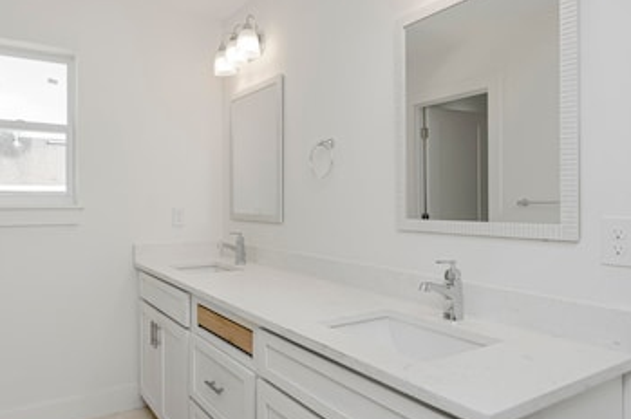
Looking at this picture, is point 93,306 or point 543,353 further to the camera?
point 93,306

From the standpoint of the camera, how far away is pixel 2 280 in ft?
8.05

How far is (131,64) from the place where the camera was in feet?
9.25

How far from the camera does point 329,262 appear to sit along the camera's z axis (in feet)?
7.21

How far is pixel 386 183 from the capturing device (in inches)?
75.8

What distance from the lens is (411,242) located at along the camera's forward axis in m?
1.83

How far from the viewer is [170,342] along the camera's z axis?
2286 millimetres

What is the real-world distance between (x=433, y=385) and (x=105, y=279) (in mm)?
2259

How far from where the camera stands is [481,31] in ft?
5.22

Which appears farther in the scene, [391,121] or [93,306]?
[93,306]

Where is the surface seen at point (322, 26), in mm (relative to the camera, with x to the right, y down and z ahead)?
(25, -823, 2261)

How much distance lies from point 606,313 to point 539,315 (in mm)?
174

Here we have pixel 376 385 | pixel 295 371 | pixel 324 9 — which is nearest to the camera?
pixel 376 385

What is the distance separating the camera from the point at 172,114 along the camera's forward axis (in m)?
2.96

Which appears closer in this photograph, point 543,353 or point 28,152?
point 543,353

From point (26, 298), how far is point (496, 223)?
2324mm

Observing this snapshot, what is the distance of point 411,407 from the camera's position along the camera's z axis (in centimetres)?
102

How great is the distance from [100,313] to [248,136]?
1.30 metres

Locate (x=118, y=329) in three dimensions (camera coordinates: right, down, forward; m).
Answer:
(-1.13, 0.69, 2.77)

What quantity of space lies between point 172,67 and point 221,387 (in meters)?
1.98

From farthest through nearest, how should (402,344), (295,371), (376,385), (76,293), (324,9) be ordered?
(76,293) > (324,9) > (402,344) > (295,371) > (376,385)

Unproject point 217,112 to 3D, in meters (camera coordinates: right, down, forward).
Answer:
(-0.63, -0.61, 3.14)

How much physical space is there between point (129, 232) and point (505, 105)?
213cm
